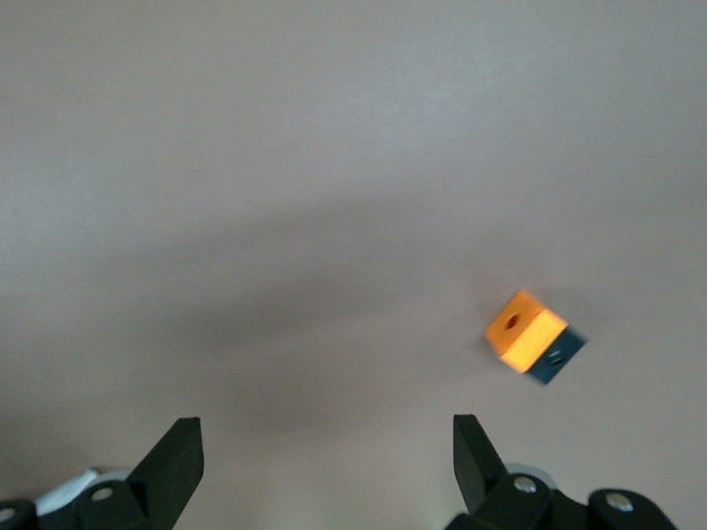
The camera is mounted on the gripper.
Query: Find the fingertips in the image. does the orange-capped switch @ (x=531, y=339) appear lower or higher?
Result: Higher
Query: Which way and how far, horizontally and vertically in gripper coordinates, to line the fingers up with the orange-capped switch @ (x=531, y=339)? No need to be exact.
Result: Right by 21 centimetres / down by 6 centimetres
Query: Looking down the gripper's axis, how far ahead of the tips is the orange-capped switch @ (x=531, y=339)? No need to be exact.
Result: 30 centimetres
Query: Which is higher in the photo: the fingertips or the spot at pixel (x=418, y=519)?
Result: The fingertips
